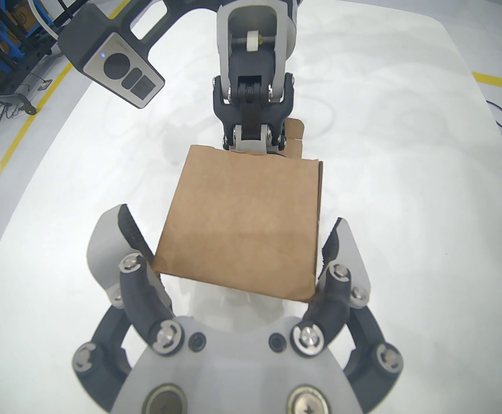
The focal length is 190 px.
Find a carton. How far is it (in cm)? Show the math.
Pixel: (243, 223)
Edge pixels: (177, 187), (318, 214)
Apparent size = √((318 - 177)² + (214 - 187)²) = 144 px
Actual size ≈ 8.3 cm
Depth = focal length × actual size / apparent size = 190 × 8.3 / 144 = 11.0 cm
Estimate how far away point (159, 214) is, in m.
0.19
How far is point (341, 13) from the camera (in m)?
0.31
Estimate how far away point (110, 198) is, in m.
0.20
